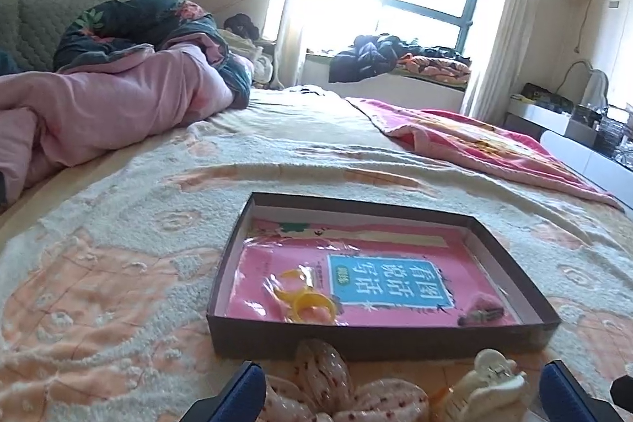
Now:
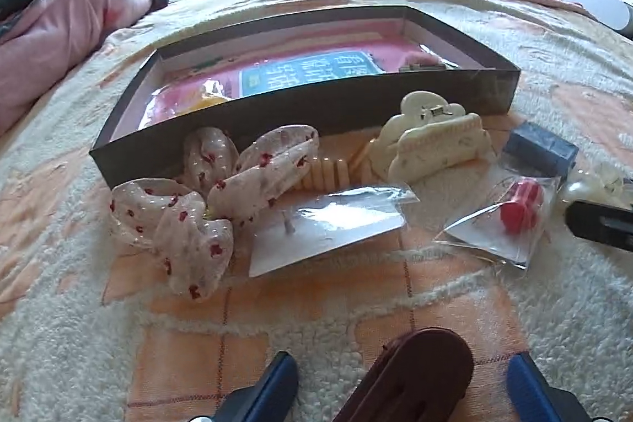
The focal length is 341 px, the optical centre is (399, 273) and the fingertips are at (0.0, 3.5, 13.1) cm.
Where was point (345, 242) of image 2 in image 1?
out of view
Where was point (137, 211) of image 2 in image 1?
[268, 407]
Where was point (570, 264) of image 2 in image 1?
out of view
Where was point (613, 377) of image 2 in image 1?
out of view
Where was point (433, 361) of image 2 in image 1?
out of view
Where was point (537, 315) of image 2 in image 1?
out of view
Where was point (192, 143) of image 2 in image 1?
[307, 351]
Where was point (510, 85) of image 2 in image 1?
[551, 333]
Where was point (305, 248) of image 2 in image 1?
out of view
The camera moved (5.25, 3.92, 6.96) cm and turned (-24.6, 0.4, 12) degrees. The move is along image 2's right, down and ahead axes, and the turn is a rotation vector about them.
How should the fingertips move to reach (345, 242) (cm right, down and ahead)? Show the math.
Match in image 1: out of view, so can't triangulate
Estimated depth ≈ 12.6 cm
Right of the camera = (x - centre x) × depth / focal length = (345 - 399) × 12.6 / 341 = -2.0 cm
Down from the camera = (y - centre y) × depth / focal length = (242 - 273) × 12.6 / 341 = -1.1 cm
From the fingertips = (right, down, depth) - fingertips = (-2.0, -1.1, 12.6) - (0.0, 3.5, 13.1) = (-2.0, -4.6, -0.5) cm
If I closed now, would that point be between the fingertips? no
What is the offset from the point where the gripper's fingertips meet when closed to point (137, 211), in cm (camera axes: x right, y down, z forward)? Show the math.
Match in image 1: (268, 407)
Lens distortion: too large to triangulate
Estimated depth ≈ 11.4 cm
Right of the camera ≈ -11.5 cm
Down from the camera ≈ -2.7 cm
From the fingertips = (right, down, depth) - fingertips = (-11.5, -2.7, 11.4) - (0.0, 3.5, 13.1) = (-11.5, -6.2, -1.7) cm
If I closed now, would that point be between the fingertips? no
